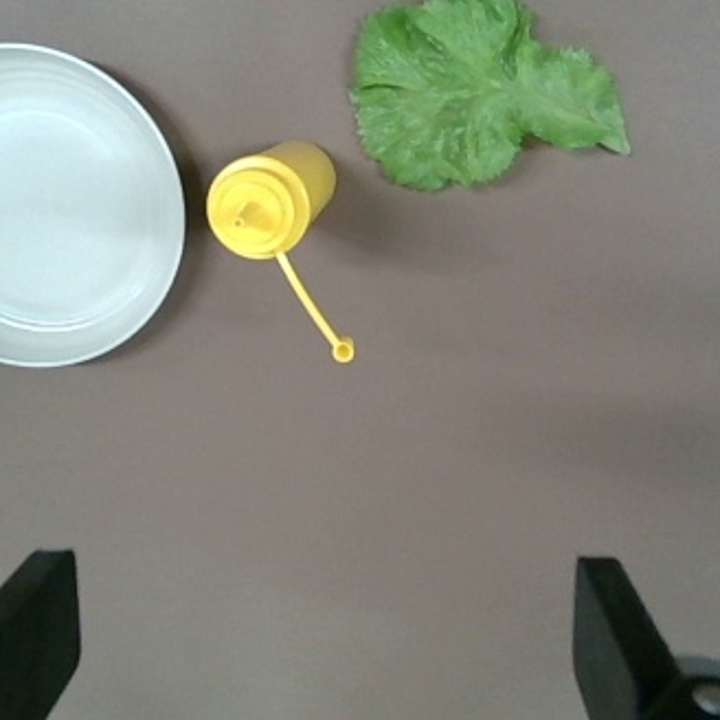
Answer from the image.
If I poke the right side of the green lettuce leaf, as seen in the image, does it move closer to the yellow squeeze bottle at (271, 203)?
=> Yes
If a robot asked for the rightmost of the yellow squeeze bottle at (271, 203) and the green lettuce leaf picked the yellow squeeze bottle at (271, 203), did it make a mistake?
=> Yes
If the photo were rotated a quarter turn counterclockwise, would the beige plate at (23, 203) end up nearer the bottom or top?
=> Bottom
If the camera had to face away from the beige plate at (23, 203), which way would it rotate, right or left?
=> Right
